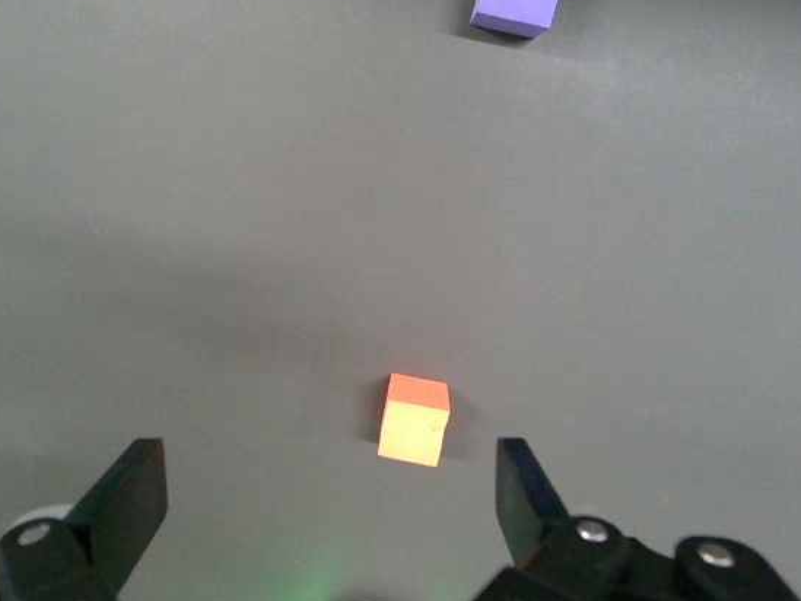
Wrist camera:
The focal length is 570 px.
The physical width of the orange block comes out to 6 centimetres.
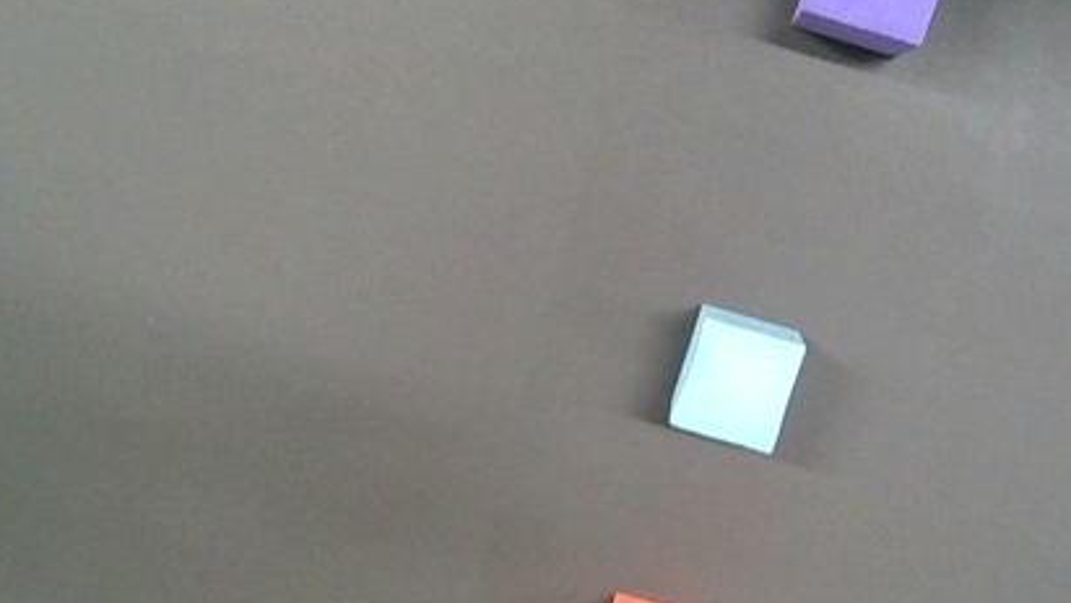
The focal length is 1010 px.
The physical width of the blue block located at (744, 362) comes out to 6 centimetres.
